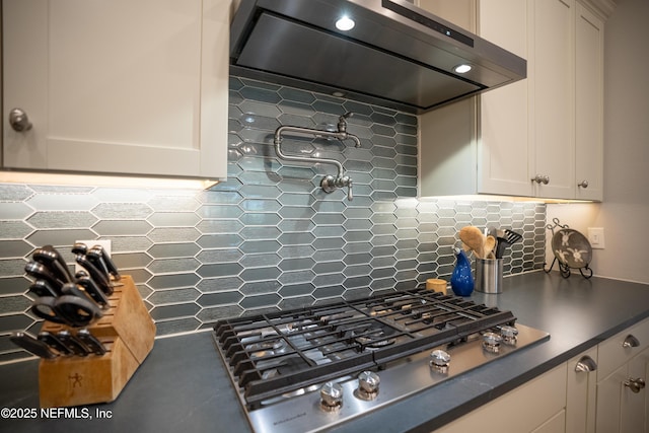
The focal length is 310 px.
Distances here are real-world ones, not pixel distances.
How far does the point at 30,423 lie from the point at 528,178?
1759 millimetres

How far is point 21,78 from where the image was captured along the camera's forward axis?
0.58 meters

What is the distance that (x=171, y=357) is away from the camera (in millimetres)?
835

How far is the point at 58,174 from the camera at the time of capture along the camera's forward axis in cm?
67

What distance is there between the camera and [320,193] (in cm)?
121

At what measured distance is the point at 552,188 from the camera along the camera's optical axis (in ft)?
4.87

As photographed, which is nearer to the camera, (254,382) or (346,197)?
(254,382)

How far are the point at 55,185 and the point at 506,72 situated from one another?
1.41 meters

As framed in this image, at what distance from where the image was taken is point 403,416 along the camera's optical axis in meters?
0.60

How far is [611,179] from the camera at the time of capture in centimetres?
182

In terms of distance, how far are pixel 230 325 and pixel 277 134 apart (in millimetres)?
652

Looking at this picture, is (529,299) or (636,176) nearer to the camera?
(529,299)

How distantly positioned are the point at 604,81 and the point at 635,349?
60.8 inches

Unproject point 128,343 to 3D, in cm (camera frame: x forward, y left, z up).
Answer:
(72, 46, -29)

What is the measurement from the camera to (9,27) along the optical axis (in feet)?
1.89

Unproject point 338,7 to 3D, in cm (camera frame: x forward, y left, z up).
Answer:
(71, -3, 48)

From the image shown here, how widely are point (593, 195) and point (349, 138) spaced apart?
5.13ft

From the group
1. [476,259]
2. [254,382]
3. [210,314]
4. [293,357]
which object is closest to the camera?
[254,382]

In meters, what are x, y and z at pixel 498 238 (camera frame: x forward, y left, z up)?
(1.51, -0.85, -0.11)

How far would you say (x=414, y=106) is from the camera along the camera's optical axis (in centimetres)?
136

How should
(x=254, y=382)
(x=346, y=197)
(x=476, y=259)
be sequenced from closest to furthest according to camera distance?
(x=254, y=382)
(x=346, y=197)
(x=476, y=259)

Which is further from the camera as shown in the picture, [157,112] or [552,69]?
[552,69]

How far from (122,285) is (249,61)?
2.40 ft
